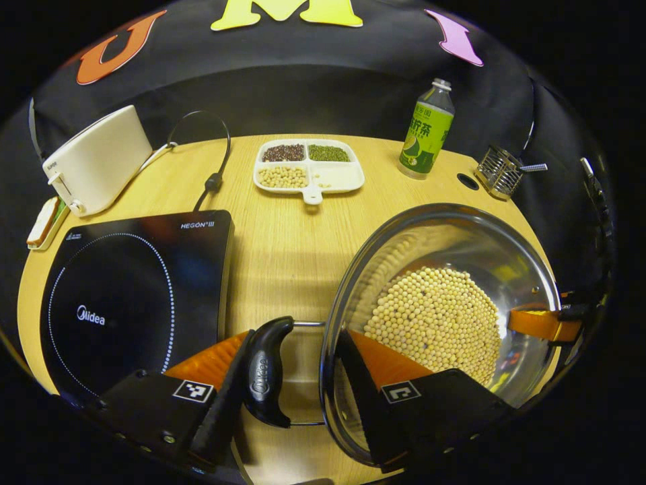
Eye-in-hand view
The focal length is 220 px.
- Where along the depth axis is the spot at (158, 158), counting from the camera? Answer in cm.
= 31.9
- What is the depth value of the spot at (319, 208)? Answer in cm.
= 25.6
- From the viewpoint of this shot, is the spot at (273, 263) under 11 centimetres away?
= No.
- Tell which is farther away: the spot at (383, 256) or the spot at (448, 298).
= spot at (448, 298)
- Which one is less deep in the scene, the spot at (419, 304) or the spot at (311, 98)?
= spot at (419, 304)
